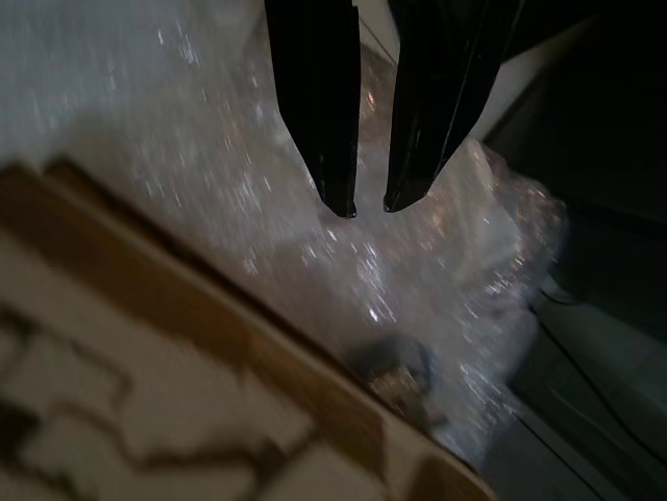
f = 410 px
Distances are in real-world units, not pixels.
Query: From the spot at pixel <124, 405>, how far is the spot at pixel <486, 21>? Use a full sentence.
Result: The direct distance between the spot at pixel <124, 405> and the spot at pixel <486, 21> works out to 15.4 cm.
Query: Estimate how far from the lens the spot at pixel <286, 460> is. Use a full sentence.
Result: Along the camera's viewing axis, the spot at pixel <286, 460> is 17.2 cm out.
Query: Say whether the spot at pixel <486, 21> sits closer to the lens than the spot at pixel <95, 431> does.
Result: Yes.
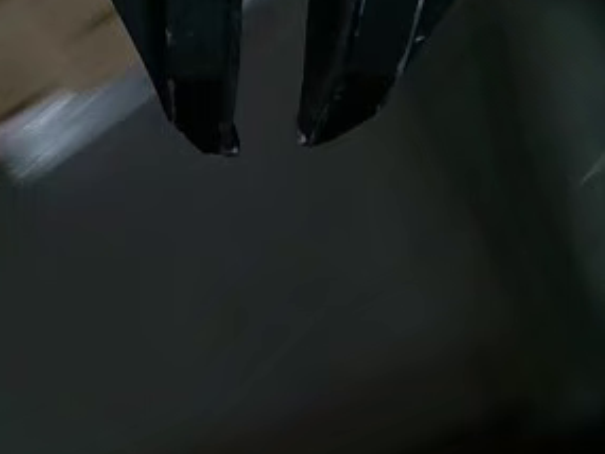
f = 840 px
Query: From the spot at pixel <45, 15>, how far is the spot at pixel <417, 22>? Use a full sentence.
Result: The direct distance between the spot at pixel <45, 15> and the spot at pixel <417, 22> works out to 25.2 cm.
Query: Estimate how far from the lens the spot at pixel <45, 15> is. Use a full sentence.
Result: Along the camera's viewing axis, the spot at pixel <45, 15> is 30.6 cm out.
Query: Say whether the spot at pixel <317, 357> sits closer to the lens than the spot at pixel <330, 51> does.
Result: No.
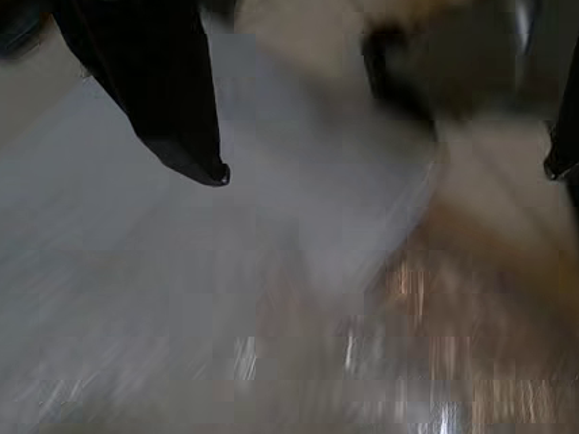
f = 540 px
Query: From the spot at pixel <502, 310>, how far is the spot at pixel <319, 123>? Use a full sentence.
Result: The direct distance between the spot at pixel <502, 310> and the spot at pixel <319, 123> works out to 12.8 cm.
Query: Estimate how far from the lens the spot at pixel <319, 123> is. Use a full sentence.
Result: Along the camera's viewing axis, the spot at pixel <319, 123> is 25.4 cm out.
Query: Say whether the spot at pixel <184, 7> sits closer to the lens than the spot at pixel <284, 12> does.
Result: Yes.
